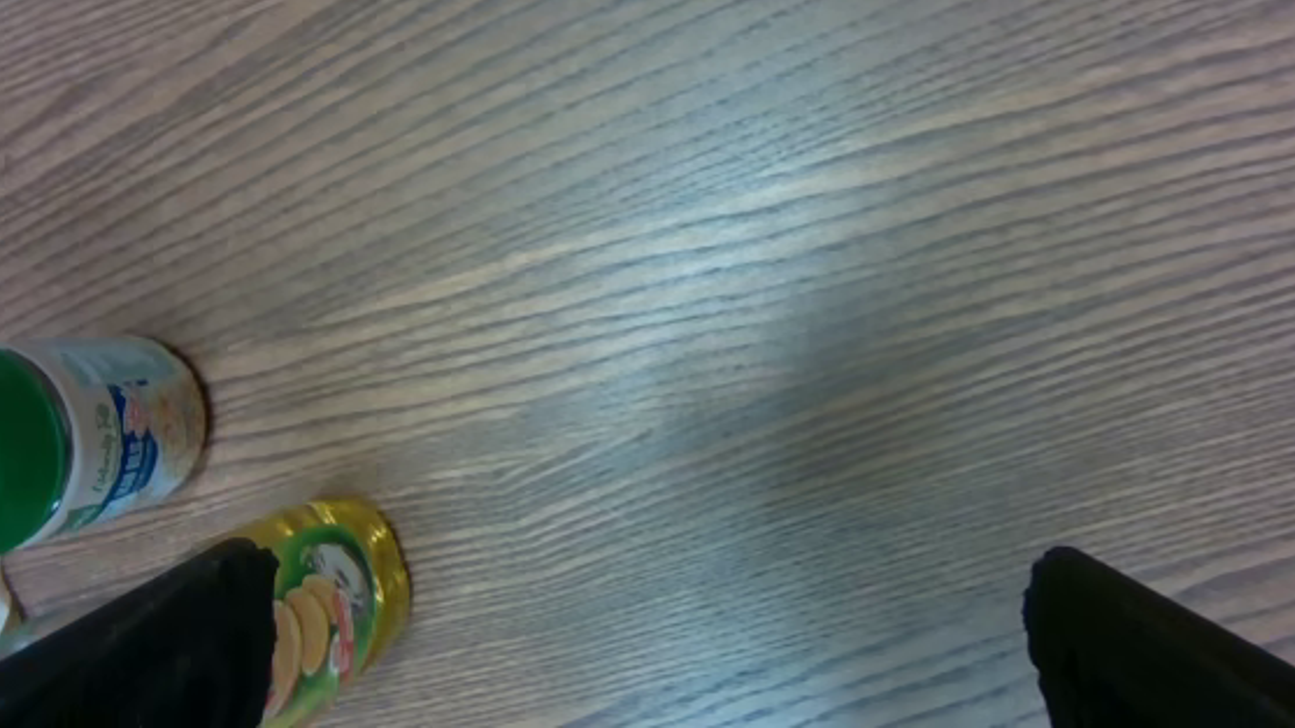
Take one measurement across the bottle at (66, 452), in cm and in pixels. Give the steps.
Actual size ≈ 6.1 cm
Endpoints: (61, 340), (70, 530)
Apparent size = √((70 − 61)² + (530 − 340)²) = 190 px
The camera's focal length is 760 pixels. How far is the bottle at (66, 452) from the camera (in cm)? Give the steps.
Distance = focal length × actual size / apparent size = 760 × 6.1 / 190 = 24.4 cm
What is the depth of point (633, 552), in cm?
26.7
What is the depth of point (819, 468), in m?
0.258
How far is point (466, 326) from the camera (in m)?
0.275
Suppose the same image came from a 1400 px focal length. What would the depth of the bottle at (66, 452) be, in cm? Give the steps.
Distance = focal length × actual size / apparent size = 1400 × 6.1 / 190 = 44.9 cm
